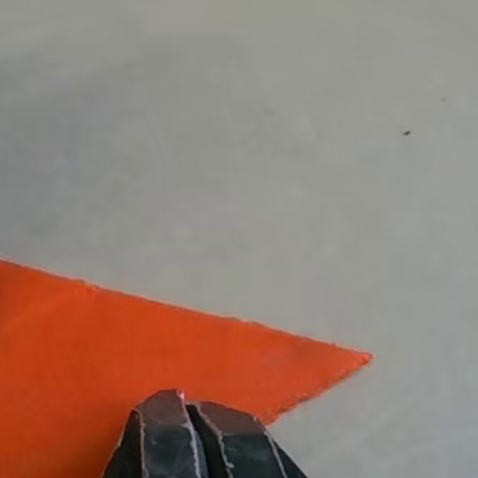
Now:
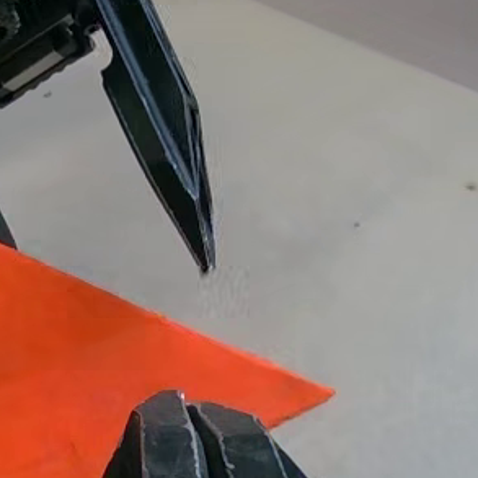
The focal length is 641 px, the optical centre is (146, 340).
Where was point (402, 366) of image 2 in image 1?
[470, 359]
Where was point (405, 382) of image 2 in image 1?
[475, 387]
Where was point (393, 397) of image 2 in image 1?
[458, 410]
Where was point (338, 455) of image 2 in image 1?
out of view
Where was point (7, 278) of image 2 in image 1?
moved
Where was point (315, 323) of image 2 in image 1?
[340, 281]
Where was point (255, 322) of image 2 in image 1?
[248, 272]
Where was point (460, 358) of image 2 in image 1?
out of view
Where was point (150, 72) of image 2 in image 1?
moved
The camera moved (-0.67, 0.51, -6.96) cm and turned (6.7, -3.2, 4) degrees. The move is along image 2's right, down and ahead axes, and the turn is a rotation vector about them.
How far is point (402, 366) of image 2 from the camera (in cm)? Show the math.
Match in image 1: (470, 359)
Lens distortion: small
With the camera's turn undone = (470, 359) rotated by (-6.7, 3.2, -4) degrees = (523, 411)
Shift in x = 523 - 402 = 121 px
Pixels from centre = 523 - 146 = 377 px
Depth = (focal length * move right - pixels from centre * move ahead) / shift = (641 * (-0.67) - 377 * (-6.96)) / 121 = (-429.47 - (-2623.92)) / 121 = 2194.45 / 121 = 18.1 cm
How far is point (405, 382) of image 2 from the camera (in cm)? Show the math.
Match in image 1: (475, 387)
Lens distortion: small
With the camera's turn undone = (475, 387) rotated by (-6.7, 3.2, -4) degrees = (532, 440)
Shift in x = 532 - 405 = 127 px
Pixels from centre = 532 - 146 = 386 px
Depth = (focal length * move right - pixels from centre * move ahead) / shift = (641 * (-0.67) - 386 * (-6.96)) / 127 = (-429.47 - (-2686.56)) / 127 = 2257.09 / 127 = 17.8 cm
